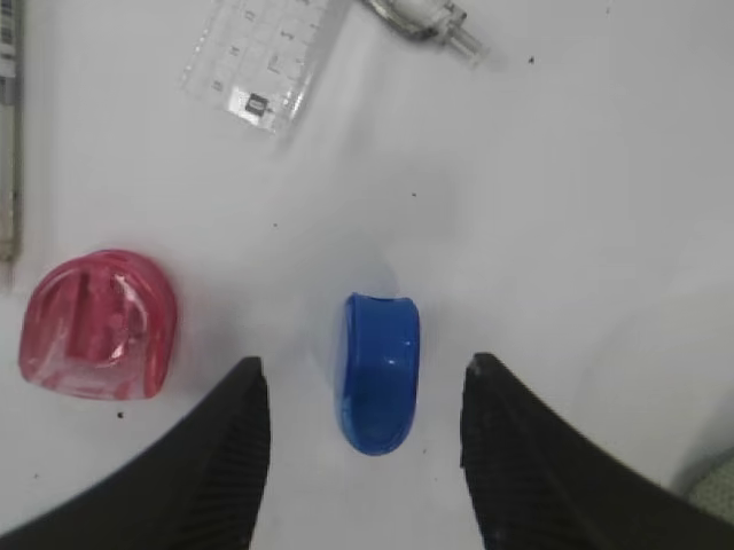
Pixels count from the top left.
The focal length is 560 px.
Input: From this vantage point, how far off is the spot at (258, 209)?
Output: 0.168 m
Input: the depth at the spot at (376, 214)?
Output: 0.172 m
Input: Could you estimate how far the spot at (496, 171) is from the camera?
Output: 0.175 m
Input: Determine the additional camera distance of the spot at (669, 430) over the spot at (106, 136).
Output: 0.028 m
Input: How far into the scene is the spot at (630, 360), counting from the camera?
Output: 0.186 m
